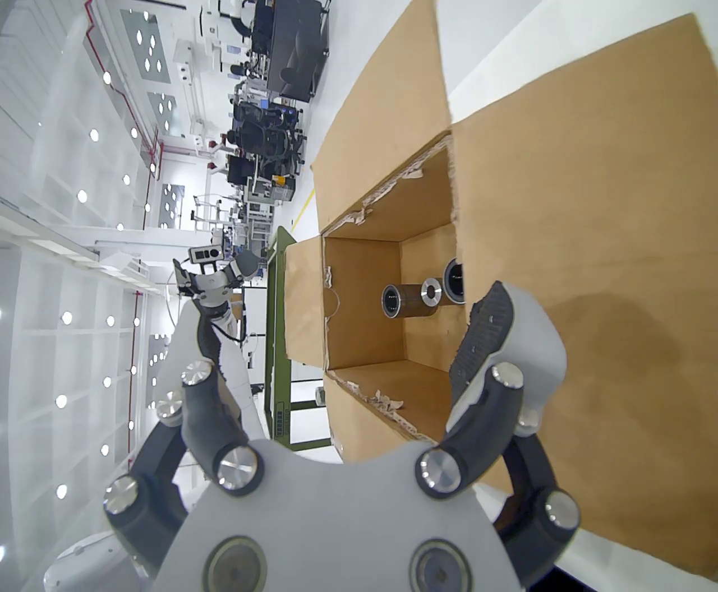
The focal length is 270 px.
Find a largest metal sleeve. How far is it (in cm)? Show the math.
Location: (402, 301)
Opposite edges: (408, 284), (408, 317)
Size in pixels = 317 − 284 = 33 px
Physical size ≈ 4.8 cm
Distance from the camera = focal length × physical size / size in pixels = 270 × 4.8 / 33 = 39.3 cm
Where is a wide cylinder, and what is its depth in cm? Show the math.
Location: (452, 278)
Opposite edges: (451, 260), (454, 303)
Size in pixels = √((454 − 451)² + (303 − 260)²) = 43 px
Physical size ≈ 4.7 cm
Distance from the camera = focal length × physical size / size in pixels = 270 × 4.7 / 43 = 29.5 cm
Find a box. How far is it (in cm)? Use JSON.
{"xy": [576, 192], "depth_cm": 10.7}
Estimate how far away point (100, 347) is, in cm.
533.1
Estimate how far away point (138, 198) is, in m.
6.111
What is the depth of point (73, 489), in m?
4.088
